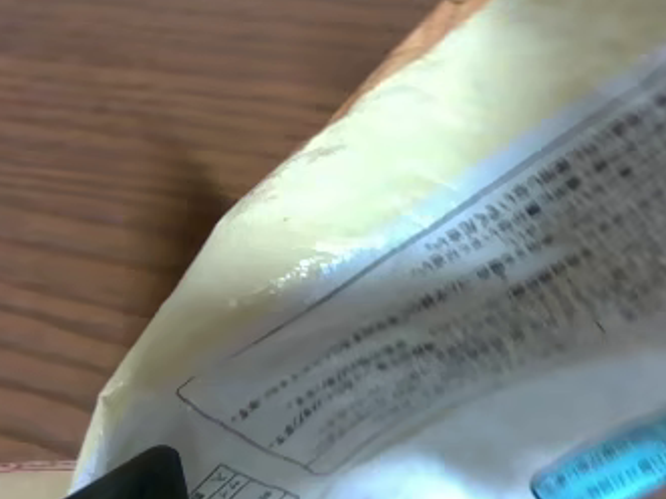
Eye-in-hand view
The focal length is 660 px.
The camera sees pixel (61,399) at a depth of 196 millimeters.
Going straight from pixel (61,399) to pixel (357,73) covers 123 millimeters.
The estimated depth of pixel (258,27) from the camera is 195 millimeters.
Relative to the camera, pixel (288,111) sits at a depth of 189 millimeters.
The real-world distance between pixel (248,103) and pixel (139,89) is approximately 34 millimeters.
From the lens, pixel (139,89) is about 203 millimeters away.
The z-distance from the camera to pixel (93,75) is 208 millimeters.
